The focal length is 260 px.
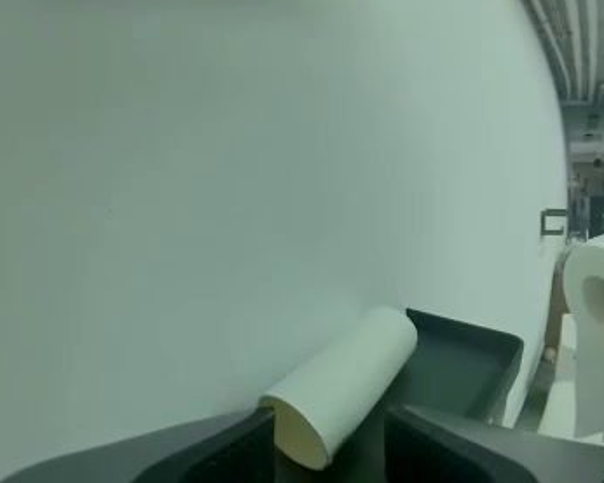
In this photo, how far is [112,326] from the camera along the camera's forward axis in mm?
103

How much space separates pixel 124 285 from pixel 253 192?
7.9 cm

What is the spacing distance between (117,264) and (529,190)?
891mm

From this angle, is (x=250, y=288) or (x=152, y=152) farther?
(x=250, y=288)

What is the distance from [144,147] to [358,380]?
0.15m

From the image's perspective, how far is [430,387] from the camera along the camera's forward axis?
0.13m

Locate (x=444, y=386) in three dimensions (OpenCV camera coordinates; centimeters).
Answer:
(8.5, 8.5, 12.8)

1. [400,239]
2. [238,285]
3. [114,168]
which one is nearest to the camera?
[114,168]

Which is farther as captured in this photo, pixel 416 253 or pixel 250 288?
pixel 416 253

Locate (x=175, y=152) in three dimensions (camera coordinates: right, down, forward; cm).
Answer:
(-6.1, -4.4, 12.2)

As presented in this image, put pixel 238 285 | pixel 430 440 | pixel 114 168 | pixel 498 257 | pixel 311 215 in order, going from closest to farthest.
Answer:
pixel 430 440, pixel 114 168, pixel 238 285, pixel 311 215, pixel 498 257

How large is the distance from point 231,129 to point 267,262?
7.5 centimetres

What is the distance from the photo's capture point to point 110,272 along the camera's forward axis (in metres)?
0.10

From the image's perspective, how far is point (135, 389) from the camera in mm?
105

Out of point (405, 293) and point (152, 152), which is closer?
point (152, 152)

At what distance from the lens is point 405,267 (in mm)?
224

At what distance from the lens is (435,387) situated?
129 millimetres

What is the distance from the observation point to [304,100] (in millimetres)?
164

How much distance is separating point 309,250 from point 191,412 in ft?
0.38

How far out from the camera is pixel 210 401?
0.12 metres

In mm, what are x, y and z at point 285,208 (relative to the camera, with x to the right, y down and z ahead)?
(-10, -20, 156)

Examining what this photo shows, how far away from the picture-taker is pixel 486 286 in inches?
14.25

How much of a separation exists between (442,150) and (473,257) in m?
0.16
